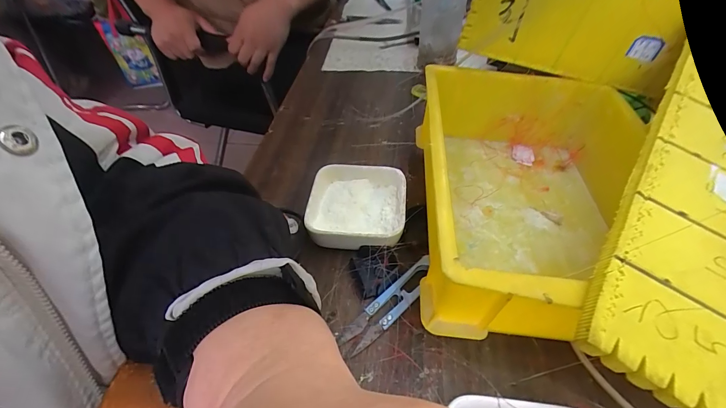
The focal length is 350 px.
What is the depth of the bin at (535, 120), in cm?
27.1
